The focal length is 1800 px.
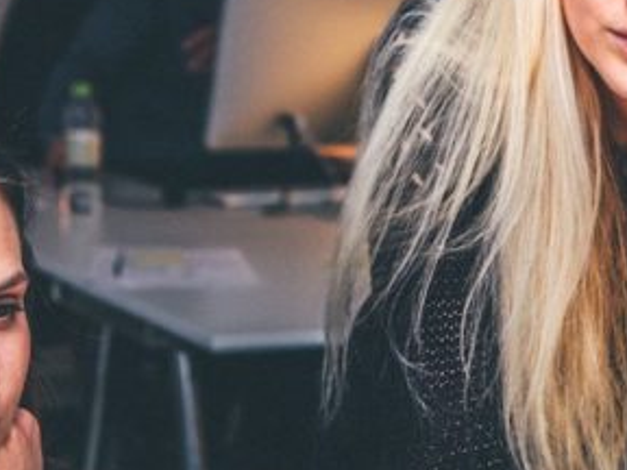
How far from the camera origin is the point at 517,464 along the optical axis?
4.15 feet

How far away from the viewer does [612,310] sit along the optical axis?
1.26 metres

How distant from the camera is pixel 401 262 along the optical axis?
4.31ft

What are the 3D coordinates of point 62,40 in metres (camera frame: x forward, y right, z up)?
(4.06, -0.57, 0.44)

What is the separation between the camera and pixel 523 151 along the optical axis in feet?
4.05

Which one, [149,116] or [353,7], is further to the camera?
[149,116]

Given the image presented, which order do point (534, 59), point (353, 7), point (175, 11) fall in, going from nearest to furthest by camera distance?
1. point (534, 59)
2. point (353, 7)
3. point (175, 11)

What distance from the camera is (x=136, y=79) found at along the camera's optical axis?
11.7 ft

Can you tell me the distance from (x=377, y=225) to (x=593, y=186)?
18 cm

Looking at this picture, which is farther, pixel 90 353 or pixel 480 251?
pixel 90 353

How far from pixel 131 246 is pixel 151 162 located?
0.57m

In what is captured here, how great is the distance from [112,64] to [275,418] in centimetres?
88

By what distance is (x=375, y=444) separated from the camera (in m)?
1.42

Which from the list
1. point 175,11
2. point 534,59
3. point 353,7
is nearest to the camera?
point 534,59

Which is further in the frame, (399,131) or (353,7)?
(353,7)

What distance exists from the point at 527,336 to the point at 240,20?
66.8 inches

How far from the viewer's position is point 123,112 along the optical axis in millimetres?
3558

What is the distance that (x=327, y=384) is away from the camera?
58.3 inches

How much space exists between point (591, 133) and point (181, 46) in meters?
2.19

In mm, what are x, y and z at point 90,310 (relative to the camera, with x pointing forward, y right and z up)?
(2760, -344, -116)

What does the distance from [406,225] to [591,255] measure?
0.15 meters

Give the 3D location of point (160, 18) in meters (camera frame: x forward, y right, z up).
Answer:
(3.56, -0.31, 0.43)

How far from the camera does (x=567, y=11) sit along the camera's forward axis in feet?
4.00
